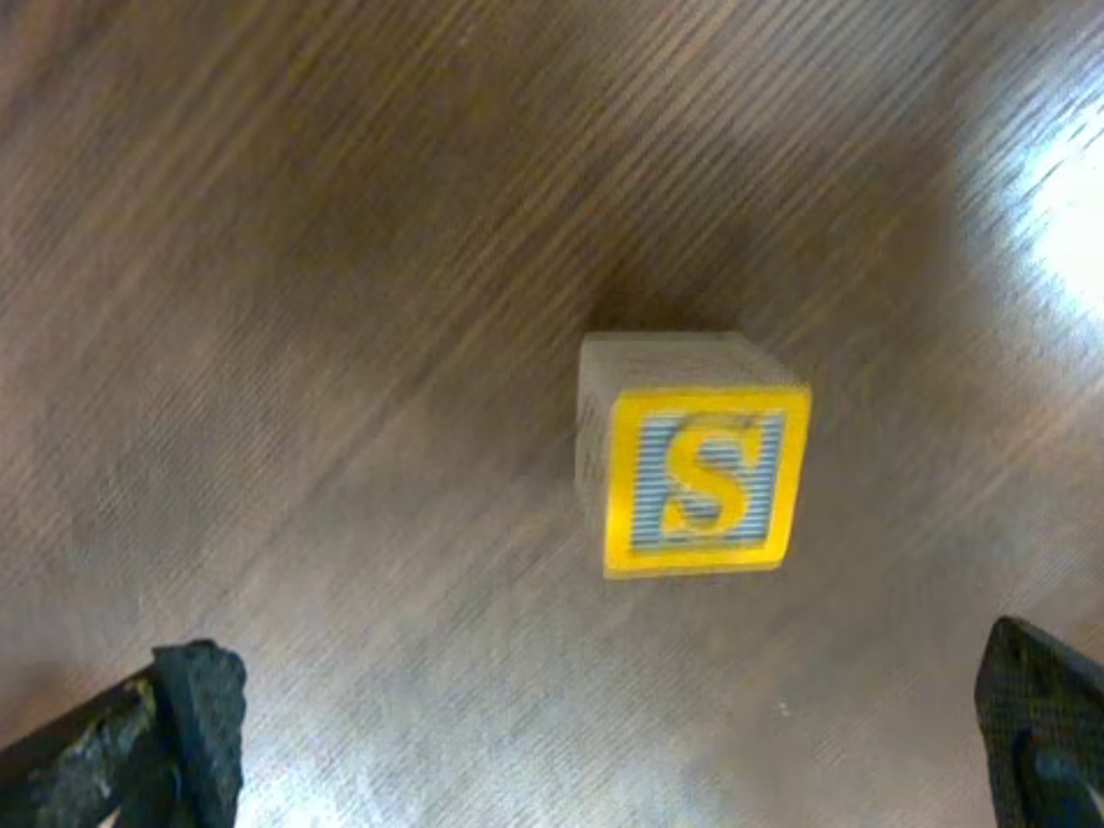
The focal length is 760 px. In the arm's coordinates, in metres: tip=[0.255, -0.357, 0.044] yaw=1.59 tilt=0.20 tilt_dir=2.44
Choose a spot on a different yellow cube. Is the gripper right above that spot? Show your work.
Different yellow cube: pixel (694, 411)
Spot straight below the gripper: (545, 507)
Error right in the picture ≈ 0.020 m
Error up in the picture ≈ 0.028 m
Picture right, in the arm's axes = (cos(yaw), sin(yaw)) = (cos(1.59), sin(1.59)) = (-0.019, 1.000)
Picture up, in the arm's axes = (-sin(yaw), cos(yaw)) = (-1.000, -0.019)
Move = error right × picture right + error up × picture up = 0.020 × (-0.019, 1.000) + 0.028 × (-1.000, -0.019) = (-0.028, 0.019) m
Target = tip + move = (0.255, -0.357) + (-0.028, 0.019) = (0.227, -0.338) m
Length of the move = √((-0.028)² + 0.019²) = 0.034 m
Lined up (within 0.02 m)? 0.034 ≥ 0.02, so no
